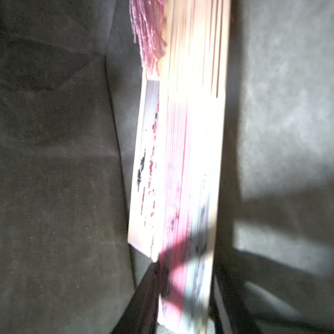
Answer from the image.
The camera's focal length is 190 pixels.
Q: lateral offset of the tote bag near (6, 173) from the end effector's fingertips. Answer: 11.0cm to the left
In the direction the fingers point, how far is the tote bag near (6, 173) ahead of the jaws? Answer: Around 3.7cm
